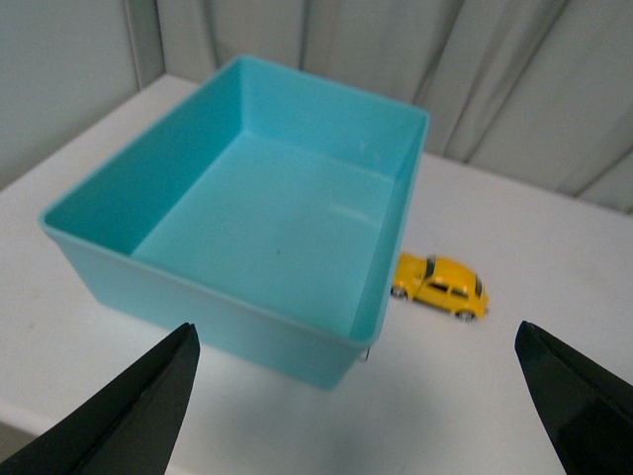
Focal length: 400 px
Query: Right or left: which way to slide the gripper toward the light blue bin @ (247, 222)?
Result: left
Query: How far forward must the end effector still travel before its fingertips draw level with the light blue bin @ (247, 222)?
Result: 0.305 m
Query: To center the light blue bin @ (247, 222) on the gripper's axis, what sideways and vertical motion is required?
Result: 0.082 m to the left and 0.125 m down
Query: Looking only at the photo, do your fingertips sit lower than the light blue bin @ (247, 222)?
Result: yes
